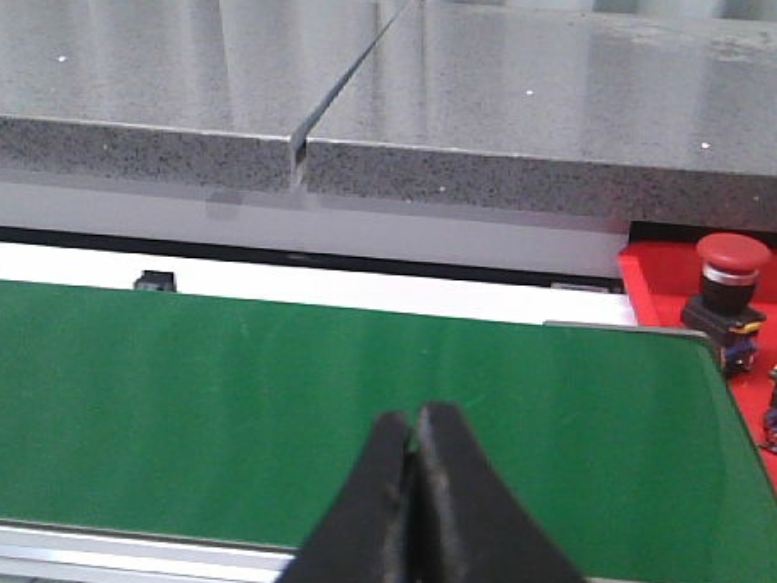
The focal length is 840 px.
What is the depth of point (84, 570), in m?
0.264
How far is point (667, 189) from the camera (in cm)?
52.5
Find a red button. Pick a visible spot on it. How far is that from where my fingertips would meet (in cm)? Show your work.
Where the fingertips would meet: pixel (429, 475), depth: about 11.7 cm
Red button: pixel (728, 252), depth: about 44.8 cm
Forward = object depth - fingertip depth = 44.8 - 11.7 = 33.1 cm
Right of the fingertips: about 16.8 cm
Down from the fingertips: about -2.8 cm
Total distance = sqrt(forward^2 + right^2 + down^2) = sqrt(33.1^2 + 16.8^2 + (-2.8)^2) = 37.2 cm
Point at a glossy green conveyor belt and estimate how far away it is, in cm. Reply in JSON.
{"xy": [124, 410], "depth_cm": 31.4}
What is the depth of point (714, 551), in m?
0.265
